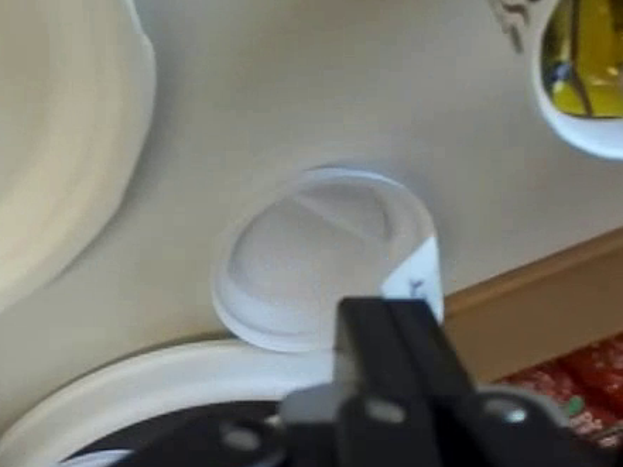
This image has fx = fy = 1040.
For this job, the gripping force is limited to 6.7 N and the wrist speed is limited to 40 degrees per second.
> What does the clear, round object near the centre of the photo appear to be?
A clear plastic cup or container
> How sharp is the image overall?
The image is rather soft and blurry, with little fine detail visible.
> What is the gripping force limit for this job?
The gripping force is limited to 6.7 N.
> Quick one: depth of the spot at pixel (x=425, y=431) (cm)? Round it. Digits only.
13
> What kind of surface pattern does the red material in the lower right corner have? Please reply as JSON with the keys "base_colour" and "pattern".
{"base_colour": "red", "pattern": "mottled with pale markings"}
